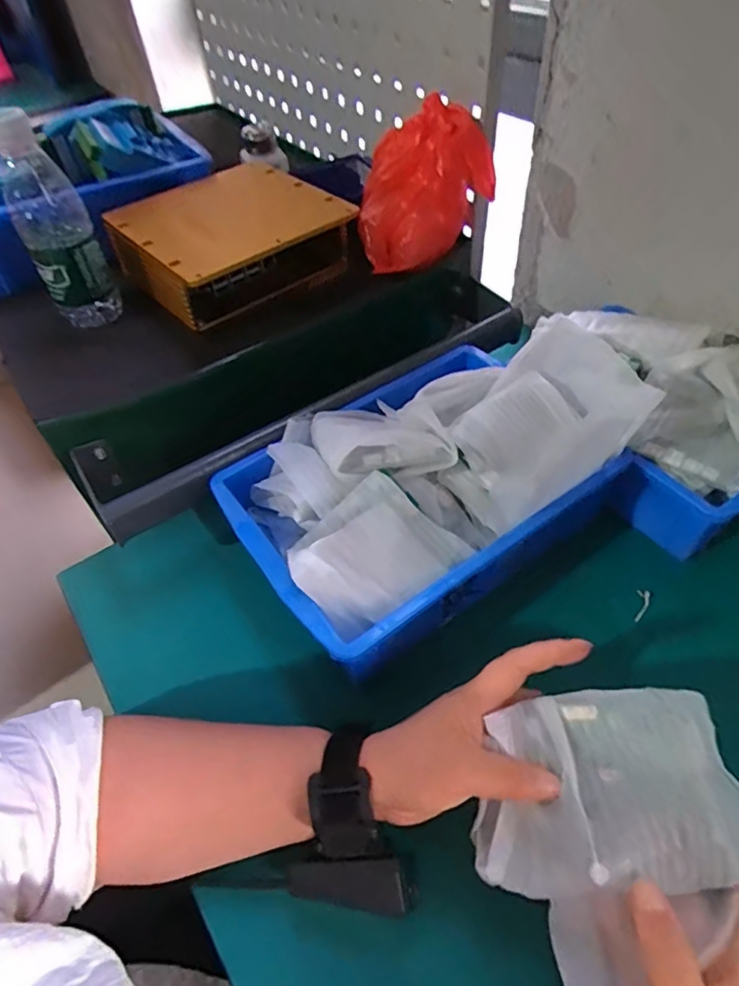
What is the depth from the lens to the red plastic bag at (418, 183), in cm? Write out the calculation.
Opposite edges: (431, 92), (431, 264)
Actual span parallel to the image plane ≈ 16.4 cm
Span in pixels = 264 - 92 = 172 px
Focal length ≈ 570 px
Distance from the camera = focal length · actual span / span in pixels = 570 · 16.4 / 172 = 54.3 cm
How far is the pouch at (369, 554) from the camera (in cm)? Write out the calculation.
Opposite edges: (337, 633), (452, 533)
Actual span parallel to the image plane ≈ 10.9 cm
Span in pixels = √((452 - 337)² + (633 - 533)²) = 152 px
Distance from the camera = focal length · actual span / span in pixels = 570 · 10.9 / 152 = 40.9 cm
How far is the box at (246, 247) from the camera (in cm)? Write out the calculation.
Opposite edges: (136, 286), (355, 206)
Actual span parallel to the image plane ≈ 23.7 cm
Span in pixels = √((355 - 136)² + (286 - 206)²) = 233 px
Distance from the camera = focal length · actual span / span in pixels = 570 · 23.7 / 233 = 58.0 cm
